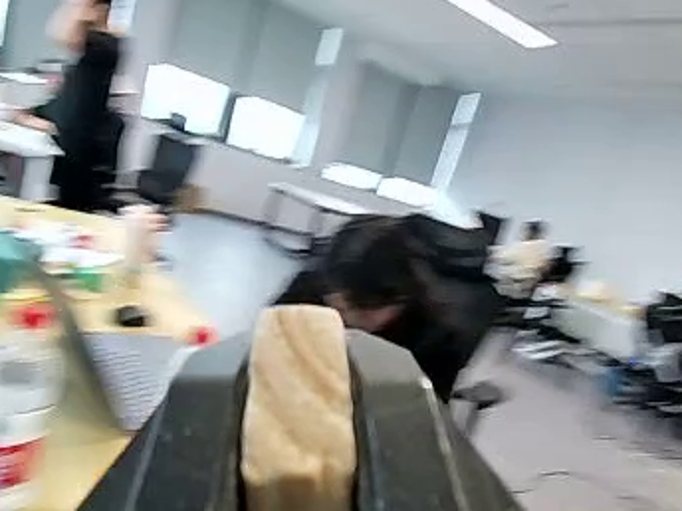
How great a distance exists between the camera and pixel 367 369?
78 mm

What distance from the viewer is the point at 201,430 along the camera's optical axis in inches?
2.65

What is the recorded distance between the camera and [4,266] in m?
1.111

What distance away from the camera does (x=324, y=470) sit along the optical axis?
2.57 inches

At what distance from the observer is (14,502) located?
0.587 meters

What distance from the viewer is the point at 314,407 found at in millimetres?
74

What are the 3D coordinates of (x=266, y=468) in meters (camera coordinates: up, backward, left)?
(-0.023, -0.064, 0.008)

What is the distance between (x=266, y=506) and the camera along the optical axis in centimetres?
6.4

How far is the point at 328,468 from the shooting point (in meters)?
0.065

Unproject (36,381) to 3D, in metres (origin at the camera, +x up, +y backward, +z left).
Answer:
(-0.126, -0.569, 0.303)

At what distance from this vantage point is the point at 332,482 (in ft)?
0.213
